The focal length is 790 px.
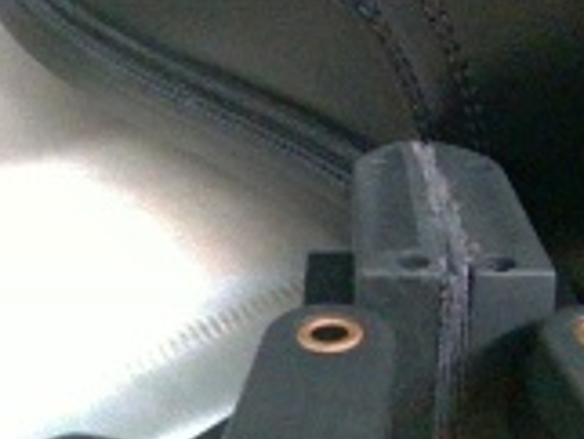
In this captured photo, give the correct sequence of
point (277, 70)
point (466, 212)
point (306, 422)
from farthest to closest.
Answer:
point (277, 70), point (466, 212), point (306, 422)

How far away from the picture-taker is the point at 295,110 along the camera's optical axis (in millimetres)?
132

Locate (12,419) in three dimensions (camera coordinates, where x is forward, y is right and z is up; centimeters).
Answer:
(14.9, -5.1, -3.6)

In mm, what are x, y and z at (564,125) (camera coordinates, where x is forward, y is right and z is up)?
(89, 31, 11)

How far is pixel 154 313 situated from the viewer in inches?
6.37

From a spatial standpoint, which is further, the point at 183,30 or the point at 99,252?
the point at 99,252

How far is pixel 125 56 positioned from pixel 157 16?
15 millimetres

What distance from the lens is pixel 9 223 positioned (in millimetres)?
174

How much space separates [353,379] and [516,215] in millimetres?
30

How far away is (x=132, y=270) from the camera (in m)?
0.168

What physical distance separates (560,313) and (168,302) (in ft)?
0.331

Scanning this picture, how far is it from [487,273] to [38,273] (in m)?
0.115

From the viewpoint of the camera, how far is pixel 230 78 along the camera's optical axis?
0.140m

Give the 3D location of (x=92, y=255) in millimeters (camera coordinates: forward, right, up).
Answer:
(170, -42, -7)

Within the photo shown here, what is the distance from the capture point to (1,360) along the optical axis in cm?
15.6

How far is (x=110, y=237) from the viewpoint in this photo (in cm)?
17.3

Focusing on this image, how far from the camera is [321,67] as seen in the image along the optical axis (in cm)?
11.9

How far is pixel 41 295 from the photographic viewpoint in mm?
164

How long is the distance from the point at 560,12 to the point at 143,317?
4.21 inches

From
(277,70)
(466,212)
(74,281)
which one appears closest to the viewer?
(466,212)

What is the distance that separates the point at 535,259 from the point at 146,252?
107 mm

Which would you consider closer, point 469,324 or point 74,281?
point 469,324

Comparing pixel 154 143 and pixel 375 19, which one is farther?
pixel 154 143
